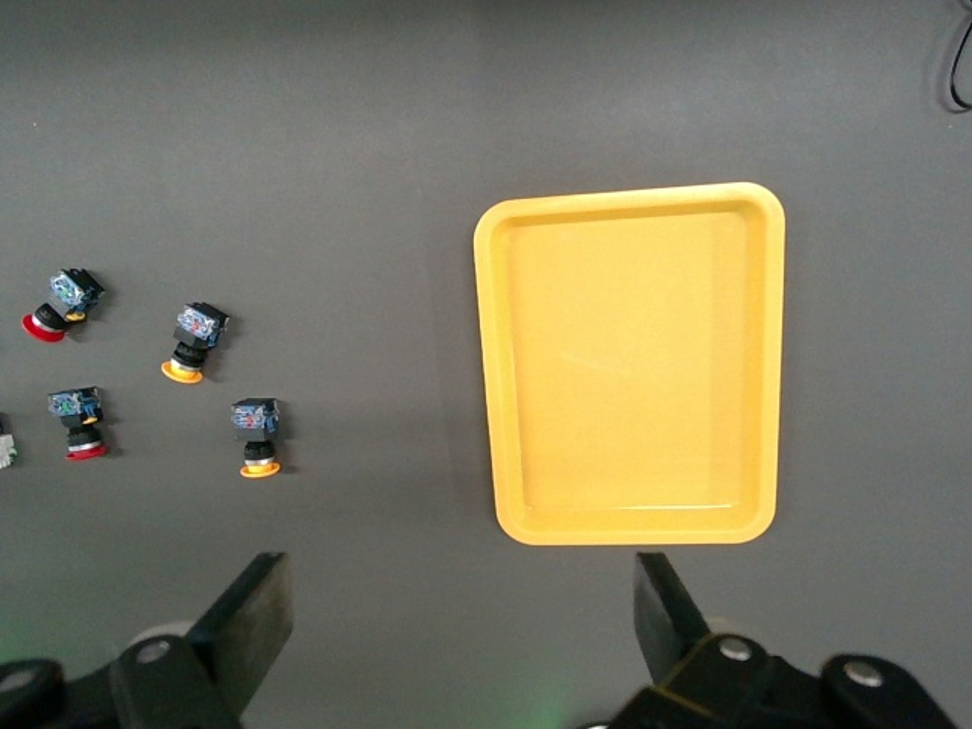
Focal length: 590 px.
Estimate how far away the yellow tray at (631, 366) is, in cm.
52.8
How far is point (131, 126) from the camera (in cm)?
57.4
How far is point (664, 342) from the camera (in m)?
0.552
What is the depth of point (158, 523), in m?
0.679
